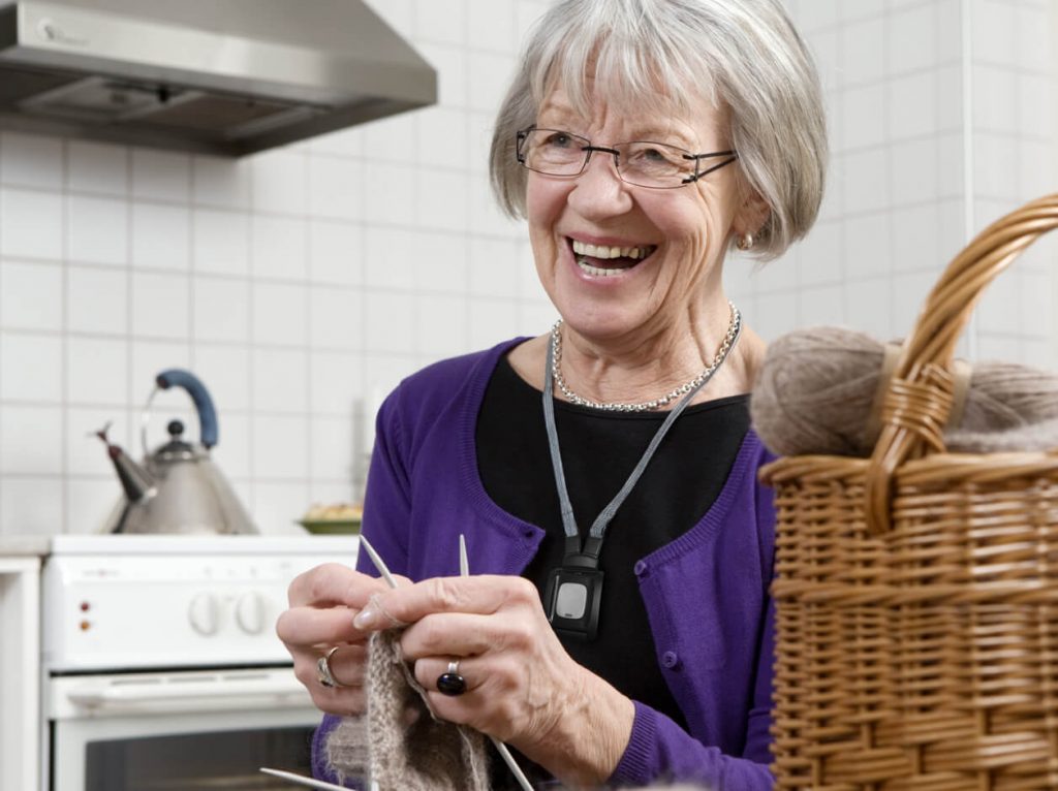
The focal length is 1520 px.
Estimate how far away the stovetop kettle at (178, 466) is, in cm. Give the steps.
Opposite edges: (176, 368), (176, 534)
Physical size: about 29.0 cm
Size in the image = 534 - 368 = 166 px
Distance from the camera = focal length * physical size / size in the image = 1520 * 29.0 / 166 = 265.5 cm
